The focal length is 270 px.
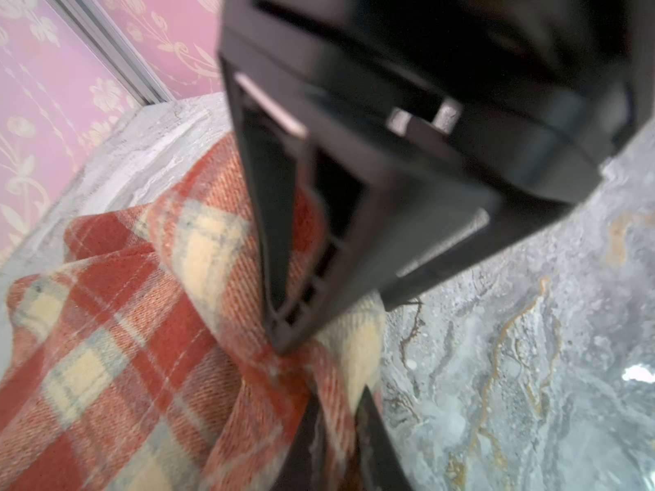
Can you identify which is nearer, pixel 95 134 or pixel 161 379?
pixel 161 379

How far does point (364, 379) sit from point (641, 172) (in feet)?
0.652

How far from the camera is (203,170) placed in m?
0.118

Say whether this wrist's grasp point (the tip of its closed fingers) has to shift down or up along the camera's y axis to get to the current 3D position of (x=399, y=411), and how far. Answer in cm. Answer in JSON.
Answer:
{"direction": "down", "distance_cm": 2.9}

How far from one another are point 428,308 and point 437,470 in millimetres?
70

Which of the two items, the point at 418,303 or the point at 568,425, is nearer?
the point at 568,425

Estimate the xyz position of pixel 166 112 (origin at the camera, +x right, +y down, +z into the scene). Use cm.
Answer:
(-22.6, -17.6, 39.8)

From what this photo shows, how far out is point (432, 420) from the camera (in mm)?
131

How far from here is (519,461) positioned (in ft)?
0.374

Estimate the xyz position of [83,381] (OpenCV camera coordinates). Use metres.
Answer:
(-0.154, 0.080, 0.184)

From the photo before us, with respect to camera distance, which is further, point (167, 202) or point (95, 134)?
point (95, 134)

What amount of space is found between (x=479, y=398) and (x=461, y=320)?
35 mm

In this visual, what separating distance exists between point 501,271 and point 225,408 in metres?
0.167

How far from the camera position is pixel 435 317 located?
0.499 feet

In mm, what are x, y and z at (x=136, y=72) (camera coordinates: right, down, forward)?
(-303, -259, 452)

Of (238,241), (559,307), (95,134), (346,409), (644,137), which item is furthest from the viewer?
(95,134)

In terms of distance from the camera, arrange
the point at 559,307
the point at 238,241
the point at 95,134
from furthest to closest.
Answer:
1. the point at 95,134
2. the point at 559,307
3. the point at 238,241

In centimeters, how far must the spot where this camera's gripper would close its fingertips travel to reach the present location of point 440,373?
7.0

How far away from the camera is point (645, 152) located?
0.155 meters

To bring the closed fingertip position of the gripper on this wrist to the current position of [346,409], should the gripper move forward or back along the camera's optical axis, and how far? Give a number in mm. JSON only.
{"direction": "back", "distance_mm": 17}

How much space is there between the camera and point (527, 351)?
131 mm

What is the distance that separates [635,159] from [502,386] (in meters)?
0.153

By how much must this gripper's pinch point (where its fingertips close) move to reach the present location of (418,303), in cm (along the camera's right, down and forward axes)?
(4.8, -1.7, 6.3)

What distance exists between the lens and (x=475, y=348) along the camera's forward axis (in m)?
0.139

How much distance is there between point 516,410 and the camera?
0.122m

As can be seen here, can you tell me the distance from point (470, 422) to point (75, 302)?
0.913 ft

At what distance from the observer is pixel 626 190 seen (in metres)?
0.149
